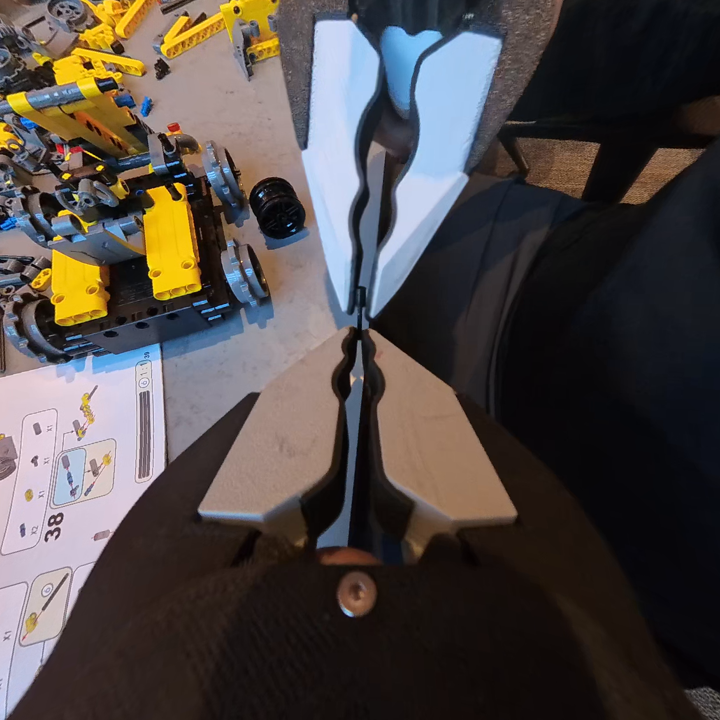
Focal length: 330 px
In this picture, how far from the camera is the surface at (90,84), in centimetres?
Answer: 16
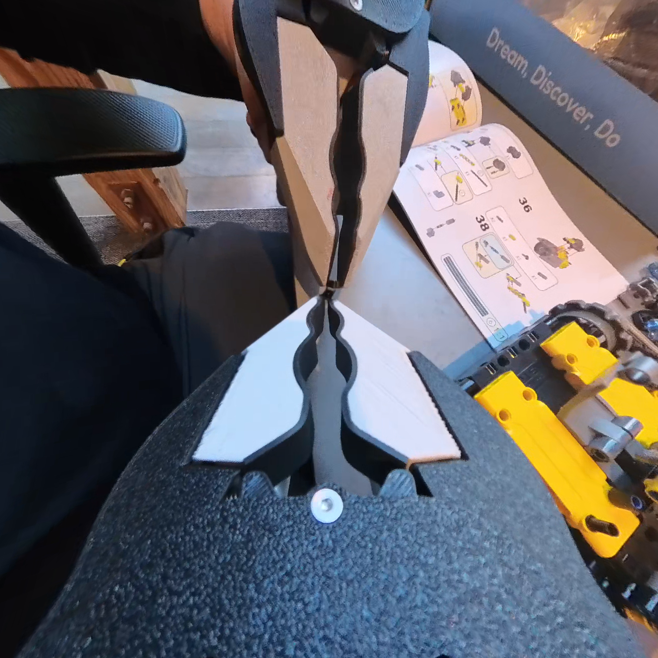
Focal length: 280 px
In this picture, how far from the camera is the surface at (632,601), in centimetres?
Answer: 11
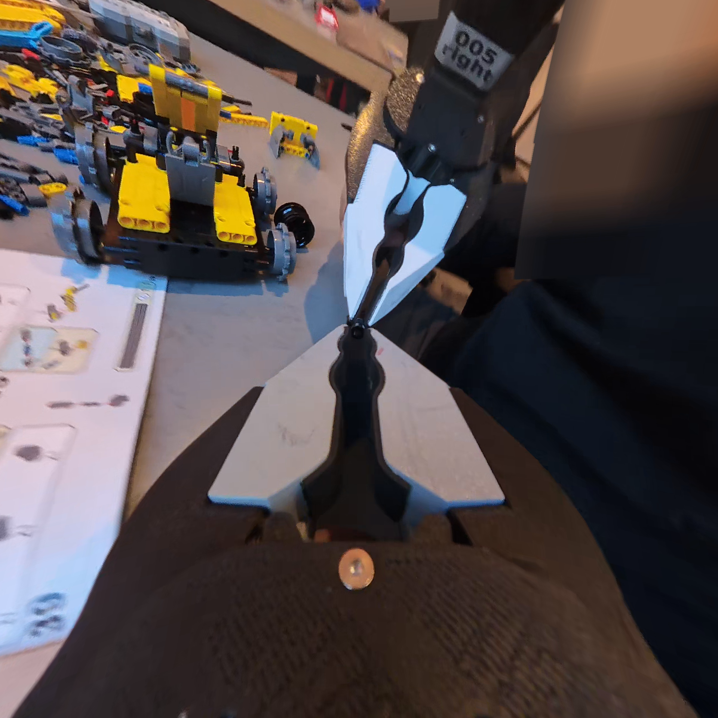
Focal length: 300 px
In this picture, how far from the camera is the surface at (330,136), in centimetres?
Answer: 47
